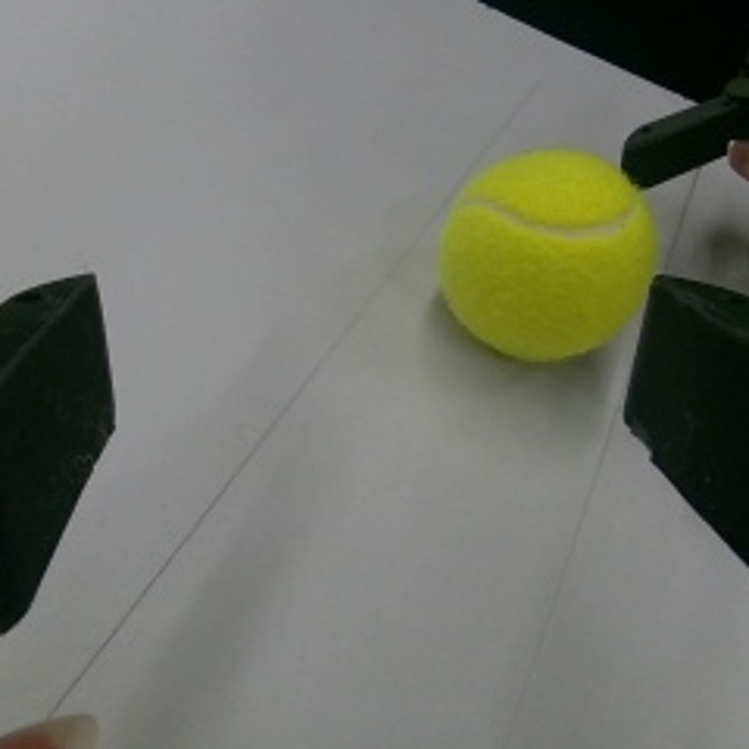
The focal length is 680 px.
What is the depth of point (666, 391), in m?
0.094
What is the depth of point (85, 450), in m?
0.095
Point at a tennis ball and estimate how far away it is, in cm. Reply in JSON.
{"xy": [550, 238], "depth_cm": 18.9}
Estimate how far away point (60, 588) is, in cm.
15.8
